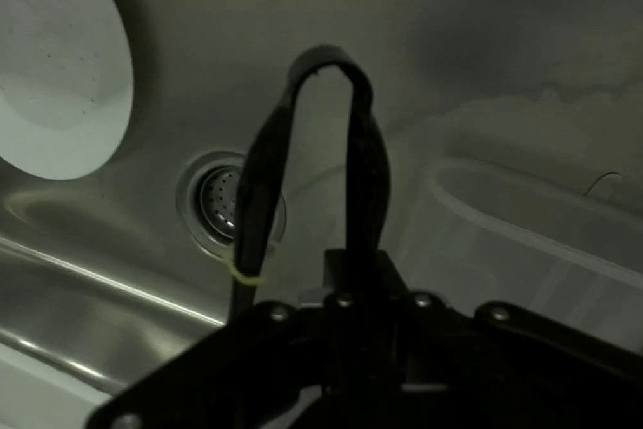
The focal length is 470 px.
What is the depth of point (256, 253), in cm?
16.8
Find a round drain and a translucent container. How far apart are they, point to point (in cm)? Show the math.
Round drain: pixel (208, 183), depth ≈ 45.0 cm
Translucent container: pixel (516, 242), depth ≈ 26.8 cm
Difference in the image plane ≈ 20.8 cm
Depth difference = 45.0 - 26.8 = 18.2 cm
Straight-line distance = √(difference in the image plane² + depth difference²) = √(20.8² + 18.2²) = 27.6 cm
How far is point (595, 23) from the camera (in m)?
0.298
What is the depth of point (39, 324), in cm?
45.3
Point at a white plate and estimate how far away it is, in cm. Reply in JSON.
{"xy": [33, 54], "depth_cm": 41.7}
